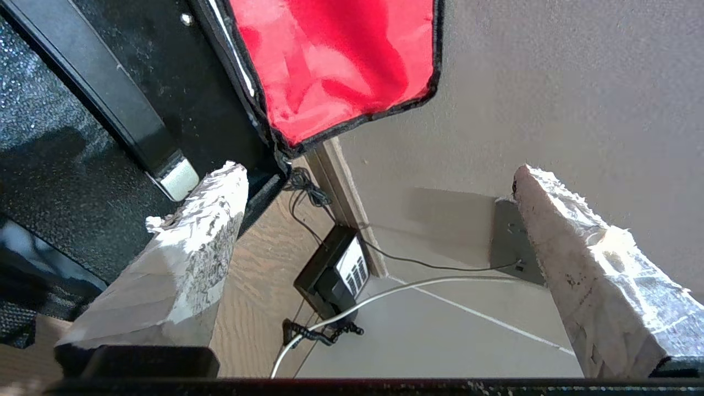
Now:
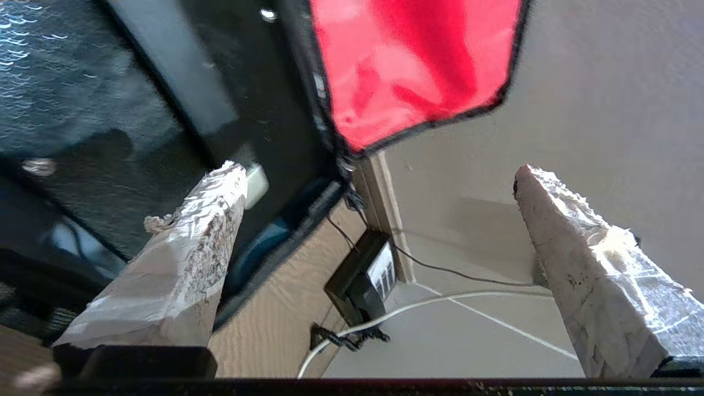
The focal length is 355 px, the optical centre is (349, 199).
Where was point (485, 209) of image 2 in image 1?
[438, 198]
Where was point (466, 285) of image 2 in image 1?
[429, 273]
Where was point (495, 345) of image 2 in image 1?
[464, 331]
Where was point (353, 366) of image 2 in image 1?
[329, 360]
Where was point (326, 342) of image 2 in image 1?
[299, 337]
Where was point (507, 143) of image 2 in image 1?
[446, 133]
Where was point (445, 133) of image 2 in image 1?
[391, 127]
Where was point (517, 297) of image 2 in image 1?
[479, 283]
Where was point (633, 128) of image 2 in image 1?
[550, 113]
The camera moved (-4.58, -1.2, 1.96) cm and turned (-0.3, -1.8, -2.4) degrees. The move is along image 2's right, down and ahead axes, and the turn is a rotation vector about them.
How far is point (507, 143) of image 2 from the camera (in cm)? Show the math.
Same point in image 1: (446, 133)
Lens distortion: small
Corrected for the turn = (446, 133) rotated by (0.3, 1.8, 2.4) degrees = (461, 135)
Shift in x = 461 - 507 = -46 px
Pixels from centre = 461 - 349 = 112 px
Depth = (focal length · move right - pixels from centre · move ahead) / shift = (355 · (-4.58) - 112 · 1.96) / (-46) = (-1625.9 - 219.52) / (-46) = -1845.42 / (-46) = 40.1 cm
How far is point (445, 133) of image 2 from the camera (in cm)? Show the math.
Same point in image 1: (391, 127)
Lens distortion: small
Corrected for the turn = (391, 127) rotated by (0.3, 1.8, 2.4) degrees = (405, 127)
Shift in x = 405 - 445 = -40 px
Pixels from centre = 405 - 349 = 56 px
Depth = (focal length · move right - pixels from centre · move ahead) / shift = (355 · (-4.58) - 56 · 1.96) / (-40) = (-1625.9 - 109.76) / (-40) = -1735.66 / (-40) = 43.4 cm
